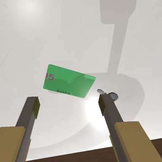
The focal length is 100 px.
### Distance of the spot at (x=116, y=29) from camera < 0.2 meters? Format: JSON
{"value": true}

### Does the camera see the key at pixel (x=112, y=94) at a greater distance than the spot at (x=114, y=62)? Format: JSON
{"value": true}

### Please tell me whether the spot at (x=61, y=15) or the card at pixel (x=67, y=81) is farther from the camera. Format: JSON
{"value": "card at pixel (x=67, y=81)"}

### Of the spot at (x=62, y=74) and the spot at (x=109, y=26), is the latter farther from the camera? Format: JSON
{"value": false}

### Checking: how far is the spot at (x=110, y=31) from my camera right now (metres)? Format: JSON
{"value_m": 0.143}

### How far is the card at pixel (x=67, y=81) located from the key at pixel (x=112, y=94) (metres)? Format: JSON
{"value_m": 0.095}

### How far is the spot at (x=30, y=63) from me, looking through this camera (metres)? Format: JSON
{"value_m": 0.155}

